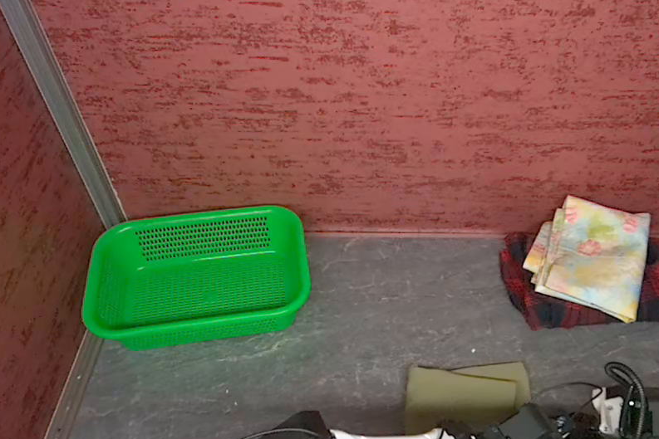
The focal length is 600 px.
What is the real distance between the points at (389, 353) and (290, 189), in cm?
38.2
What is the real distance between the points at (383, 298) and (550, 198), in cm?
39.1
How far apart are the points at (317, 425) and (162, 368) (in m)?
0.59
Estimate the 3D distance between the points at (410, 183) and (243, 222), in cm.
33.1
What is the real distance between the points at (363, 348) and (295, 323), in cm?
13.6
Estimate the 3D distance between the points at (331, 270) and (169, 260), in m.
0.32
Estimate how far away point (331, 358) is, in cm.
105.3
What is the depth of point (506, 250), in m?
1.20
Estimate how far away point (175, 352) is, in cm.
105.5
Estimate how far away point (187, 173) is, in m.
1.15
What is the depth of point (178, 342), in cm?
103.5
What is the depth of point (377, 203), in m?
1.21
